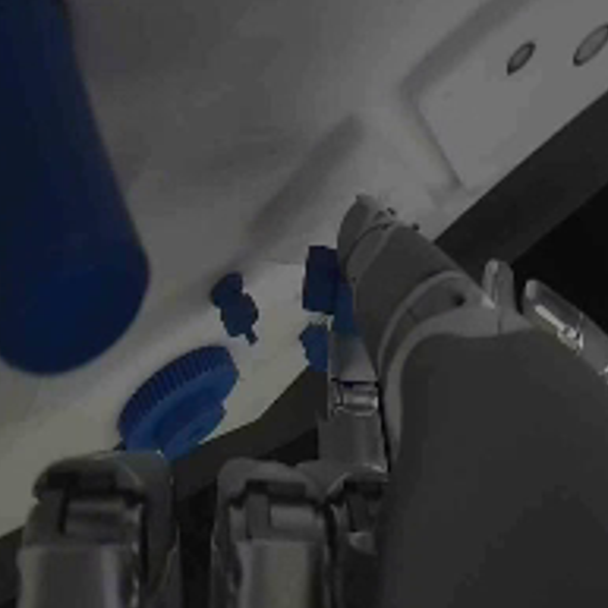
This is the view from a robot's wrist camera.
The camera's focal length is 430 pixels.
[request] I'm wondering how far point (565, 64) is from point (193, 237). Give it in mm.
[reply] 164 mm
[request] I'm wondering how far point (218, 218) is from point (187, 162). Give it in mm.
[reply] 28 mm
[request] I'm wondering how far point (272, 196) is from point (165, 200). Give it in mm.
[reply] 40 mm
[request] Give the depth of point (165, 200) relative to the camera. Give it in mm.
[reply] 114 mm
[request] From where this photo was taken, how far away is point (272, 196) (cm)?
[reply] 14.3 cm
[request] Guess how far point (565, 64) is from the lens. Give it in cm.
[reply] 15.9 cm
